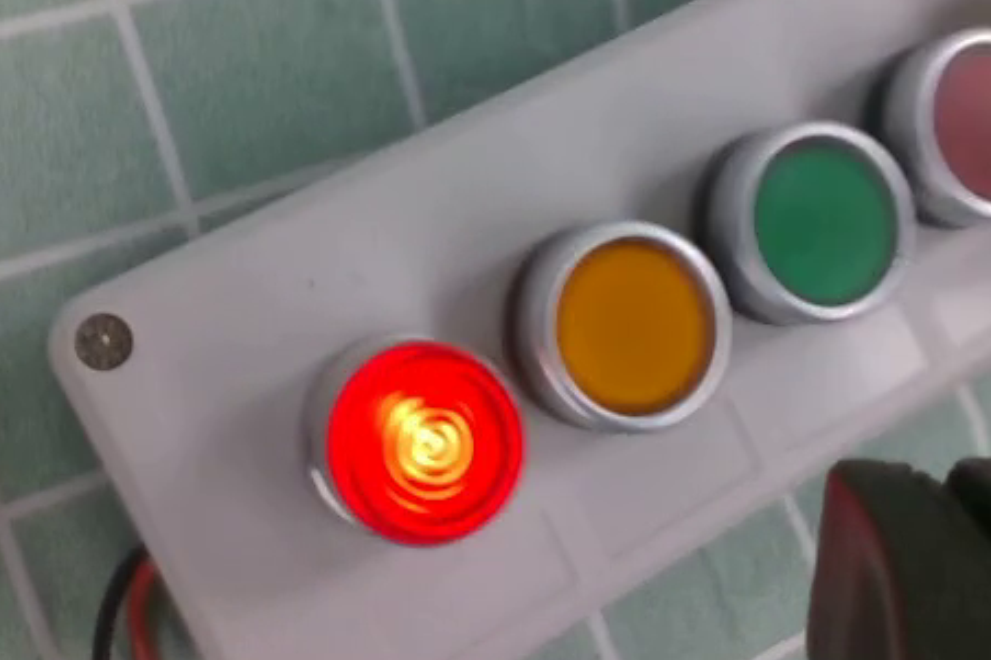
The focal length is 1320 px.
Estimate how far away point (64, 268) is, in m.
0.223
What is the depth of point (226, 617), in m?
0.164
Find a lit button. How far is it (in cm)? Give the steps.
Pixel: (417, 444)
Endpoints: (329, 406), (518, 482)
Span in pixels = √((518 − 329)² + (482 − 406)²) = 204 px
Actual span ≈ 2.5 cm
Depth = focal length × actual span ÷ span in pixels = 1320 × 2.5 ÷ 204 = 16.2 cm
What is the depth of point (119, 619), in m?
0.222
